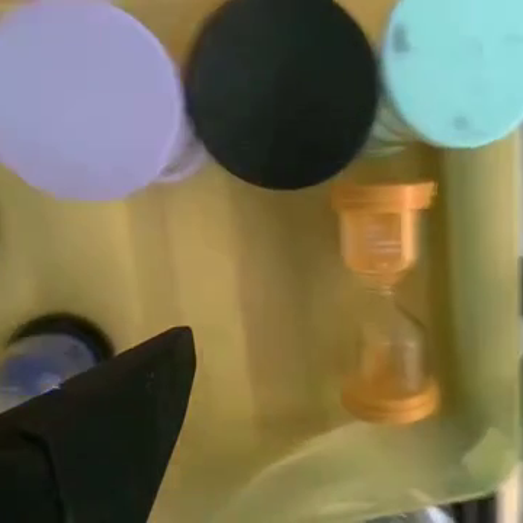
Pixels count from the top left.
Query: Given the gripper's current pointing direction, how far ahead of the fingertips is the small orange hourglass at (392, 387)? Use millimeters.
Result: 70
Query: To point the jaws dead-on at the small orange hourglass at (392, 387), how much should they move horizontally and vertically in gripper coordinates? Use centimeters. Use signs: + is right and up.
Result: +1.7, -6.3
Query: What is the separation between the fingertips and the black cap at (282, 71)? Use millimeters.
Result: 65
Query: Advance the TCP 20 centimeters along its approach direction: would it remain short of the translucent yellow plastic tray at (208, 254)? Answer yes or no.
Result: no
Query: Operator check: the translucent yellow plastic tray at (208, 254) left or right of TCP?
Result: left
